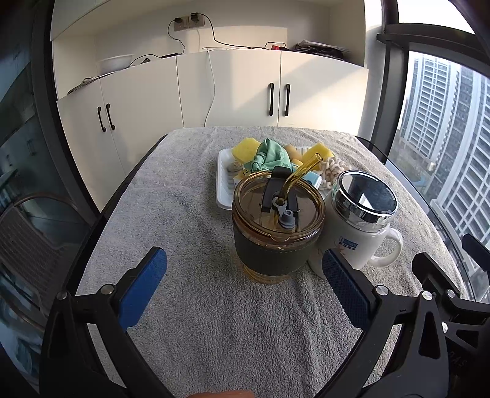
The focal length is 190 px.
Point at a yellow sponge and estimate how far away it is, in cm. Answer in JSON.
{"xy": [244, 152], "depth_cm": 35.0}
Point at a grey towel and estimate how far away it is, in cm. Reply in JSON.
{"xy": [213, 331], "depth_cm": 16.5}
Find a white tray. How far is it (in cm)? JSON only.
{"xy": [222, 180], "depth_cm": 32.9}
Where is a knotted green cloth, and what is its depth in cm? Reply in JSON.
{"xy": [271, 155], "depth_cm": 29.5}
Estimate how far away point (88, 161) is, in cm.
78.3
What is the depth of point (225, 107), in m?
0.67
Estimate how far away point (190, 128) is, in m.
0.63
